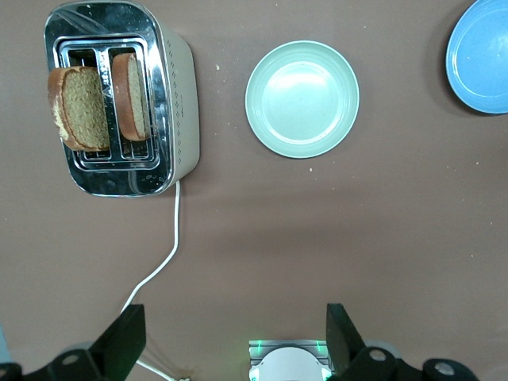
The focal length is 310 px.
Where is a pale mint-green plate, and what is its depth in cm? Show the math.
Pixel: (302, 95)
Endpoints: (260, 141), (344, 58)
Span in the image = sqrt((344 - 260)**2 + (141 - 58)**2) = 118 px
Actual span ~ 19.8 cm
Depth = focal length * actual span / span in the image = 310 * 19.8 / 118 = 52.0 cm
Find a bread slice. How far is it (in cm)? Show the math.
Pixel: (75, 87)
Endpoints: (71, 67), (83, 150)
Span in the image = sqrt((83 - 71)**2 + (150 - 67)**2) = 84 px
Actual span ~ 9.9 cm
Depth = focal length * actual span / span in the image = 310 * 9.9 / 84 = 36.5 cm
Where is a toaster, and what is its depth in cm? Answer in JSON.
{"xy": [85, 32], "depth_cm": 37.3}
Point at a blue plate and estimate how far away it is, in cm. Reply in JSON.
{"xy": [477, 53], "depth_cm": 51.7}
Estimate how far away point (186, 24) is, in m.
0.533
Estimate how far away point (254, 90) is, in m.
0.542
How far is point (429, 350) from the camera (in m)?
0.685
